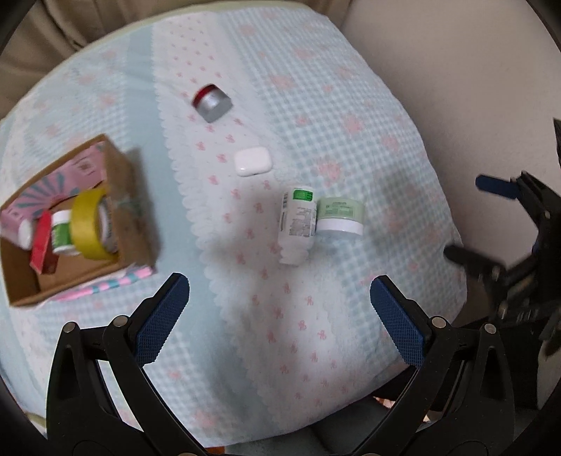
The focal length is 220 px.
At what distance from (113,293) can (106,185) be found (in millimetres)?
171

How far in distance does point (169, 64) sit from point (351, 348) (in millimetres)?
628

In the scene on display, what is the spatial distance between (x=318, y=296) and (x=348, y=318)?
6.3 centimetres

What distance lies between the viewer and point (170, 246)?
0.272 m

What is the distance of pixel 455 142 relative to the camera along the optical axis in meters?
0.429

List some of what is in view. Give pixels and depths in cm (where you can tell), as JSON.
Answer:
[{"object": "white earbud case", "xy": [252, 161], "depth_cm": 30.7}, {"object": "pale green jar", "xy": [340, 215], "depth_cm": 26.5}, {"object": "yellow tape roll", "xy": [87, 224]}, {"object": "cardboard box", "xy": [133, 218], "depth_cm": 23.6}, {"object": "grey jar", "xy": [212, 102], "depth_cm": 28.8}, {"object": "white bottle", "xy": [297, 224], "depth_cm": 27.5}]

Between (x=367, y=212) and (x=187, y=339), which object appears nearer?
(x=187, y=339)

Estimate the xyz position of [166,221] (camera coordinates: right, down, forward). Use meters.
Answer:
(-0.164, 0.009, 0.277)

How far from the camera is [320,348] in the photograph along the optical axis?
0.897 feet

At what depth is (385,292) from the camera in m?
0.088

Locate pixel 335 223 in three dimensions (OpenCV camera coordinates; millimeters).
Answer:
(67, 10, 264)

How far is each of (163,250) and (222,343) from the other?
153mm

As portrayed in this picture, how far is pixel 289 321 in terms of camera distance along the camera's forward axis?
27.7 cm

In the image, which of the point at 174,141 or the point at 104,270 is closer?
the point at 104,270

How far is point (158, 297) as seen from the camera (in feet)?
0.263

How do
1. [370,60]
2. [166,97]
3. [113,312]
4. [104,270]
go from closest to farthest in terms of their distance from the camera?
[104,270], [113,312], [166,97], [370,60]

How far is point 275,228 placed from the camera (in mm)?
304

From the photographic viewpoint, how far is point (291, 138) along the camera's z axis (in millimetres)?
338
